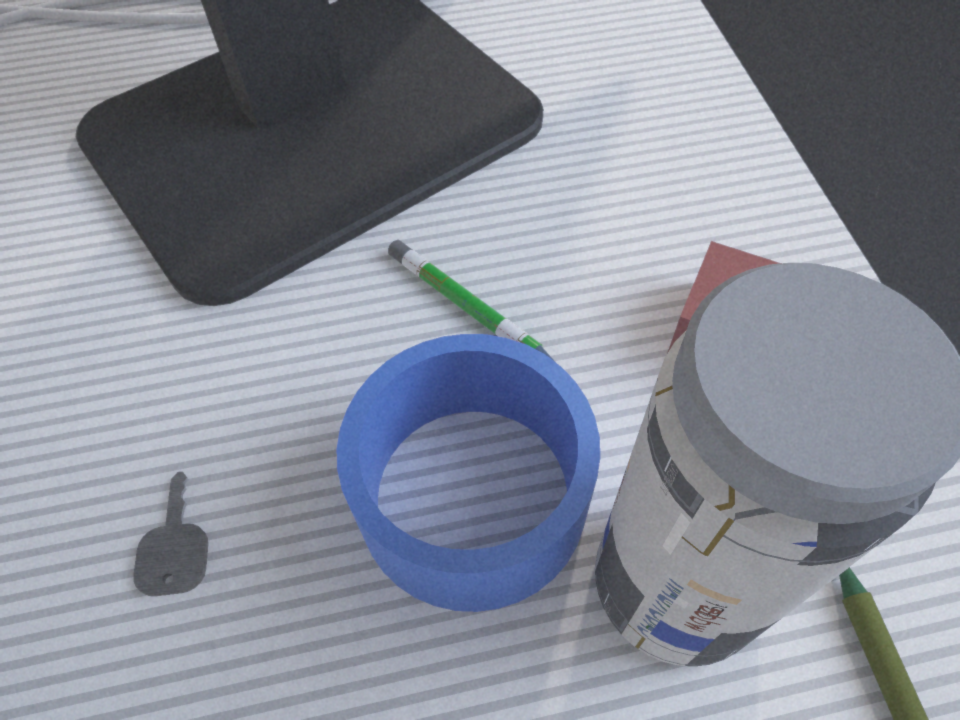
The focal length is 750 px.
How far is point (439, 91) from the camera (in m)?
0.418
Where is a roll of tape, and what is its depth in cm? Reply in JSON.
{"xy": [463, 388], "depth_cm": 30.2}
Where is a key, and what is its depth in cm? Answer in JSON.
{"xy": [172, 550], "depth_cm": 28.7}
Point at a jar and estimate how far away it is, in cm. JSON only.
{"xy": [774, 456], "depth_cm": 14.0}
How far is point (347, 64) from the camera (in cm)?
43.2
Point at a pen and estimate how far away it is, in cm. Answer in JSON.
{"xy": [461, 296], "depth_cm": 34.2}
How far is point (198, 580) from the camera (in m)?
0.281
